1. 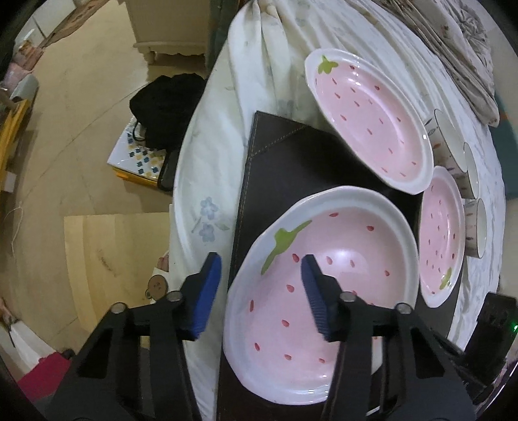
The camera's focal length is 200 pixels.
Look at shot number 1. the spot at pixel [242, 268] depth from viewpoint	114 millimetres
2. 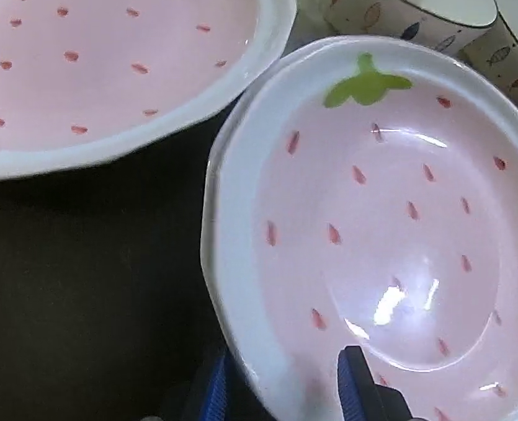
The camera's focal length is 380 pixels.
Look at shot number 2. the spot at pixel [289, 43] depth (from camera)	193 millimetres
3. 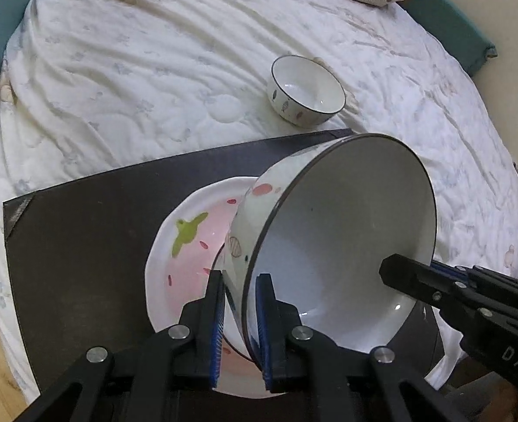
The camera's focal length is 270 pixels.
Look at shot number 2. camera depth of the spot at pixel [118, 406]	128 millimetres
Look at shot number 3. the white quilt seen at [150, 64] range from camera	328 millimetres
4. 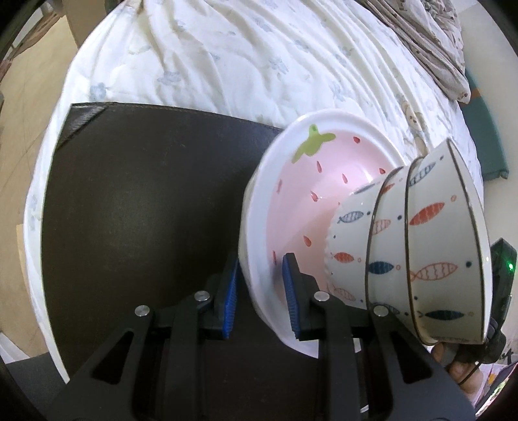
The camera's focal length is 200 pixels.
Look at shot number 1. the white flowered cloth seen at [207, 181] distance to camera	154 millimetres
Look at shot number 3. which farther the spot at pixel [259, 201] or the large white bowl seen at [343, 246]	the large white bowl seen at [343, 246]
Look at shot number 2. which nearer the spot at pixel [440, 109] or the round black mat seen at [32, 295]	the round black mat seen at [32, 295]
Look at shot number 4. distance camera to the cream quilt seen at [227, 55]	157 millimetres
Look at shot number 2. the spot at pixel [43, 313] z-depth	131 millimetres
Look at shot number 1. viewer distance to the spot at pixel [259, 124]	160 millimetres
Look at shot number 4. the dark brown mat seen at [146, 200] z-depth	123 millimetres
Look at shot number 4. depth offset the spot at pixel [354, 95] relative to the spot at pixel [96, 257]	114 millimetres
